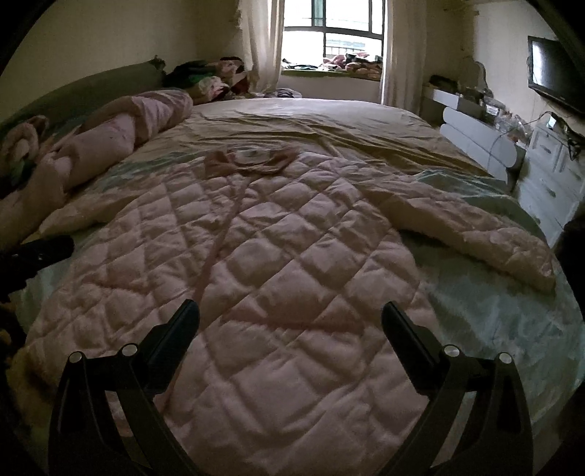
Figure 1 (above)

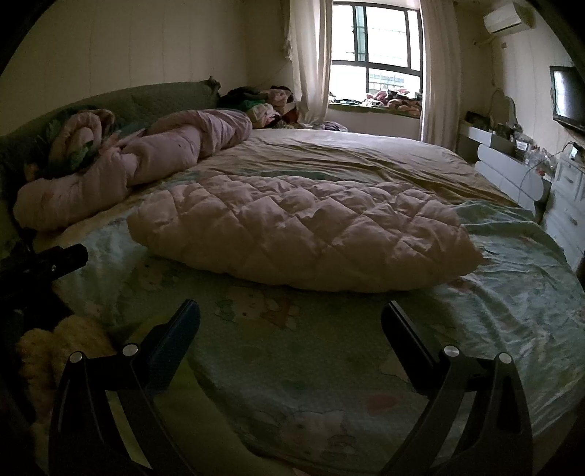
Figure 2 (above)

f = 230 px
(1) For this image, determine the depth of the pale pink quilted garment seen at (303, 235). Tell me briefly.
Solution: 28.7 centimeters.
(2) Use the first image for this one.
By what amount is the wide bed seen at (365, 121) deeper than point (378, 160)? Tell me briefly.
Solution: 33.0 centimeters more distance.
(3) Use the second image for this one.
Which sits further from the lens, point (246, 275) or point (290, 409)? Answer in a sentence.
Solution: Point (246, 275) sits farther back.
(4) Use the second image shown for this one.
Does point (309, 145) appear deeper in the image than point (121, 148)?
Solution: yes
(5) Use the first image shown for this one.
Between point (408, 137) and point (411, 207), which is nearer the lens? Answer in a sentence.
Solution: Point (411, 207) is closer to the camera.
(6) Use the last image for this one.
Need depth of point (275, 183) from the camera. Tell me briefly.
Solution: Approximately 41.5 centimeters.
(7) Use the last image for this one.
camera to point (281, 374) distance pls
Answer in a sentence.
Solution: It's 19.8 centimeters away.
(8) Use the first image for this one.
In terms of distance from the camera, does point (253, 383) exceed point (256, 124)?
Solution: no
